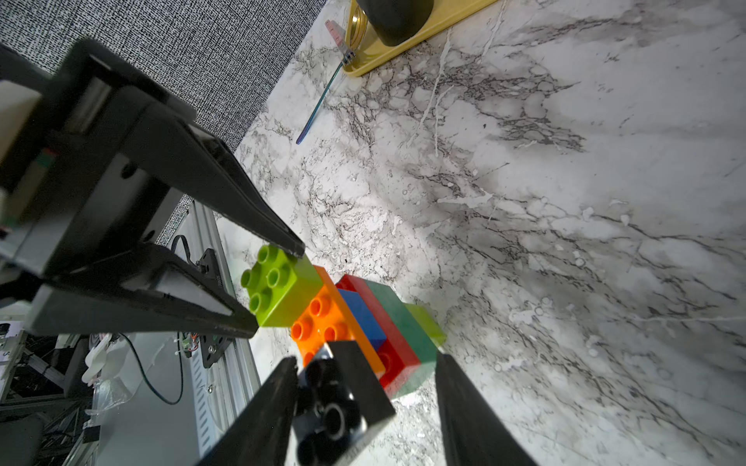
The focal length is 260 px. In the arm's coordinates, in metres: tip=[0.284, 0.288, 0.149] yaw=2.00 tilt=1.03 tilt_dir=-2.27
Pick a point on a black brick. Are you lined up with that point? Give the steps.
Black brick: pixel (343, 403)
Going straight down, the gripper lands at: (365, 374)
Error right in the picture ≈ -0.002 m
Error up in the picture ≈ -0.008 m
Picture right, in the arm's axes = (cos(yaw), sin(yaw)) = (cos(2.00), sin(2.00)) = (-0.416, 0.909)
Picture up, in the arm's axes = (-sin(yaw), cos(yaw)) = (-0.909, -0.416)
Move = error right × picture right + error up × picture up = -0.002 × (-0.416, 0.909) + (-0.008) × (-0.909, -0.416) = (0.008, 0.002) m
Target = tip + move = (0.284, 0.288) + (0.008, 0.002) = (0.292, 0.290) m
Length of the move = √(0.008² + 0.002²) = 0.008 m
Lined up (within 0.02 m)? 0.008 < 0.02, so yes
